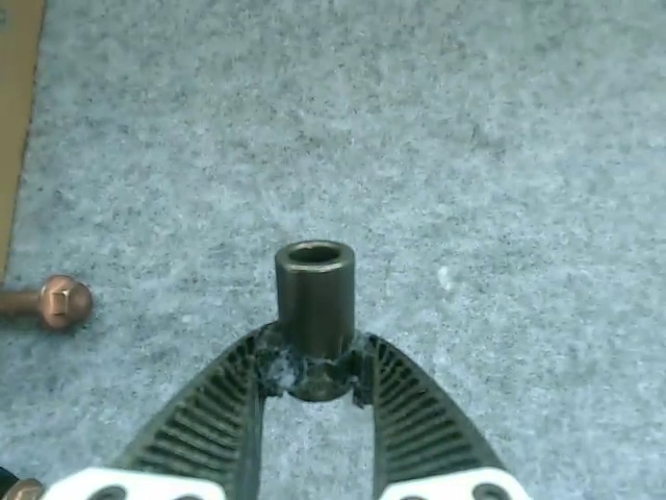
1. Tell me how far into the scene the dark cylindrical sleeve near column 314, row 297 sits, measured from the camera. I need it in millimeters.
97mm
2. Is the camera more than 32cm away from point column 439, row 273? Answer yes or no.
No
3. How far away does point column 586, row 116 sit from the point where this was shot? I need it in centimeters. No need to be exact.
20cm
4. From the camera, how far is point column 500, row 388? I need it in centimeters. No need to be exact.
17cm
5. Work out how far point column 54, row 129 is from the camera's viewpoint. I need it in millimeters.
211mm
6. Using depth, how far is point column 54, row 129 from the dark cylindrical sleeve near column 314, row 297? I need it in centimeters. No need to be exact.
18cm
